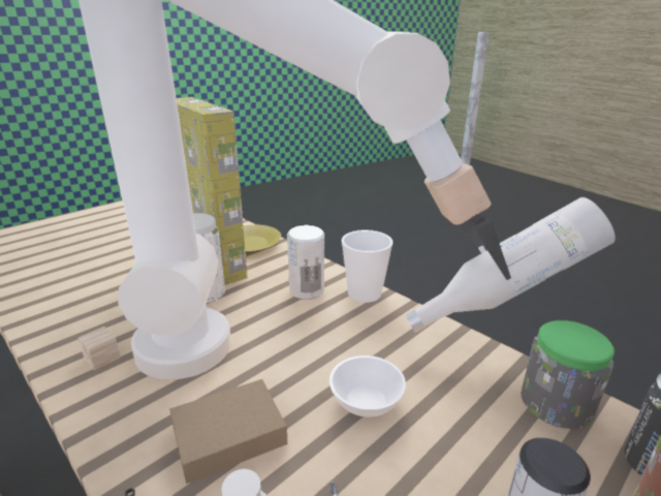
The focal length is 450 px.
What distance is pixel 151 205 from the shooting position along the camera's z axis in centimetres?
54.9

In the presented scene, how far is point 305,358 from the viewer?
680 millimetres

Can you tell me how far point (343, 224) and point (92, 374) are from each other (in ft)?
7.501

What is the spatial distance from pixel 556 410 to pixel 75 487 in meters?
1.269

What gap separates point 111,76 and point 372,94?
28.9 centimetres

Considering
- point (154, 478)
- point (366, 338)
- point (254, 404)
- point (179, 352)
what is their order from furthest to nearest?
point (366, 338) → point (179, 352) → point (254, 404) → point (154, 478)

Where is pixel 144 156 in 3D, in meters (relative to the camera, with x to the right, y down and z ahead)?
(-0.216, -0.106, 0.523)

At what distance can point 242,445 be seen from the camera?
19.92 inches

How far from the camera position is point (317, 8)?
496 mm

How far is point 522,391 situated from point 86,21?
26.78 inches

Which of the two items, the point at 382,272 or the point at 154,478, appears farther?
the point at 382,272

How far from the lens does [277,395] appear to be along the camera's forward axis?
0.611 meters

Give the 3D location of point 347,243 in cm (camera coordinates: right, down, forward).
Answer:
(3.1, -0.9, 82.4)

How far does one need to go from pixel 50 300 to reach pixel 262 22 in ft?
2.111

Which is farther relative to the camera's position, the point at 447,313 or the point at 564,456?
the point at 447,313

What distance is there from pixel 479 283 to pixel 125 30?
1.731ft

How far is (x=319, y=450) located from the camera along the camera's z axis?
53.3cm

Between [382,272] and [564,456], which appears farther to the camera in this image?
[382,272]

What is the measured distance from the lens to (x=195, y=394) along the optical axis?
0.612m

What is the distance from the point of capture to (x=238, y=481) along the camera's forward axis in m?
0.360

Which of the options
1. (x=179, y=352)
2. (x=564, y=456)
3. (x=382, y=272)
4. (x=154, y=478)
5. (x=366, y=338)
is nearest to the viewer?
(x=564, y=456)

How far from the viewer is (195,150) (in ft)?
2.609

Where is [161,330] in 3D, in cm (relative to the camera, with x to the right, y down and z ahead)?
(-22.8, 11.1, 60.9)
